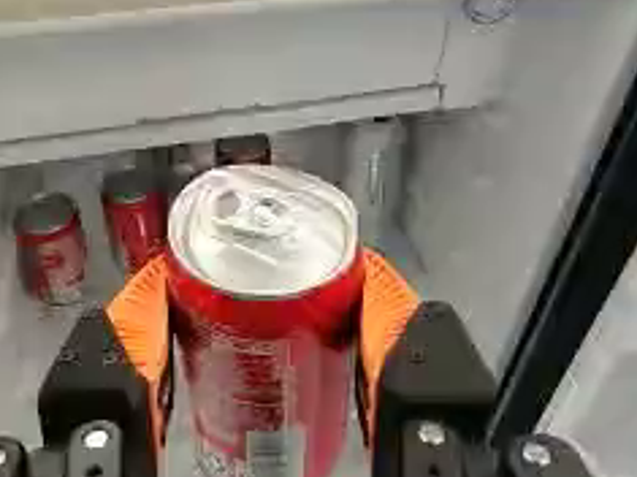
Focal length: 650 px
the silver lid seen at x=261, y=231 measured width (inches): 2
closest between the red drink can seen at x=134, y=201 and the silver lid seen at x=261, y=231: silver lid
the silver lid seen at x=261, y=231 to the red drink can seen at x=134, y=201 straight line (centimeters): 43
